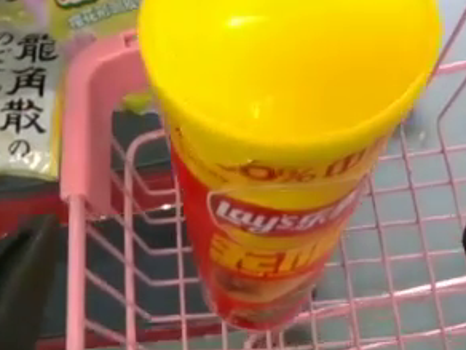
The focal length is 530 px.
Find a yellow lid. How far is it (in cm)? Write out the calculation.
Location: (291, 40)
Edges: (142, 55), (436, 55)
Size in pixels = 436 − 142 = 294 px
Actual size ≈ 6.5 cm
Distance = focal length × actual size / size in pixels = 530 × 6.5 / 294 = 11.7 cm
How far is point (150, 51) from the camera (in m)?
0.116
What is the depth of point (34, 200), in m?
0.480
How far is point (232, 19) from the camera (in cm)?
11.3
